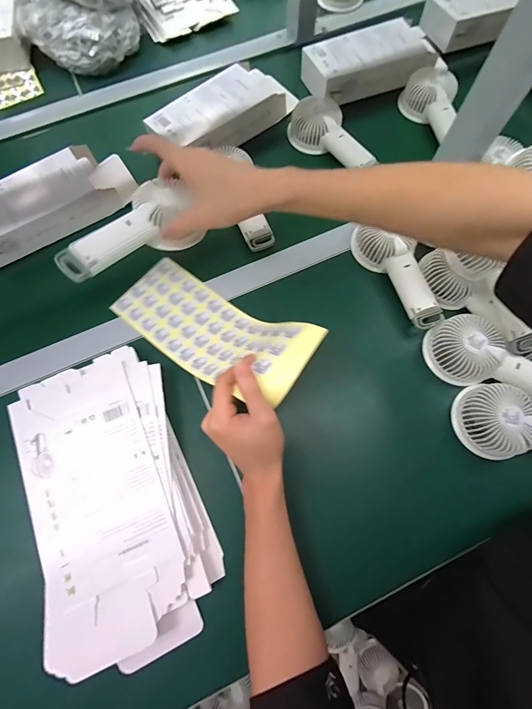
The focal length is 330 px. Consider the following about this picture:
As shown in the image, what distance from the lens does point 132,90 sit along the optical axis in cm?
60.3

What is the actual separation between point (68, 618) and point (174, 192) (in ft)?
1.533

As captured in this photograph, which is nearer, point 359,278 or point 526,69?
point 526,69

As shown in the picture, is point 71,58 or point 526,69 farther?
point 71,58

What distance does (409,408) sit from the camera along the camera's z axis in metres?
0.509

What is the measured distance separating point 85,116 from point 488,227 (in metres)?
0.684

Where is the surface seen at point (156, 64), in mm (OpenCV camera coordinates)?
(-201, -529, 607)

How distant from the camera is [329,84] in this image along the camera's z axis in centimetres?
54.2

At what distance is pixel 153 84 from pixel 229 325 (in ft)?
1.670

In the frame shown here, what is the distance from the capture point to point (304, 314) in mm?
546

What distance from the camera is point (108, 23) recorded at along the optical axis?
0.568 meters

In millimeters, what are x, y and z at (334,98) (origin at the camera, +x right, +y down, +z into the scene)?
(117, -435, 564)

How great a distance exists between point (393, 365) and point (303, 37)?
632mm

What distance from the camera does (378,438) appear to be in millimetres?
518

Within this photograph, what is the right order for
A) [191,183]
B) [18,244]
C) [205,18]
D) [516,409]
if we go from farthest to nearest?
[205,18], [18,244], [516,409], [191,183]

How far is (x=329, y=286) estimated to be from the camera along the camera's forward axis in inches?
20.94

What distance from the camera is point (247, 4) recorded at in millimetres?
666

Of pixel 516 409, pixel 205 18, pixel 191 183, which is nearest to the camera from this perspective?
pixel 191 183

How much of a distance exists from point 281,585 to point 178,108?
25.85 inches

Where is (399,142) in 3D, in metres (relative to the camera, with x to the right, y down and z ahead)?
(0.235, -0.371, 0.583)

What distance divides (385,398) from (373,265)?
20.5 centimetres

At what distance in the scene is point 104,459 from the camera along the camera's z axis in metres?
0.378
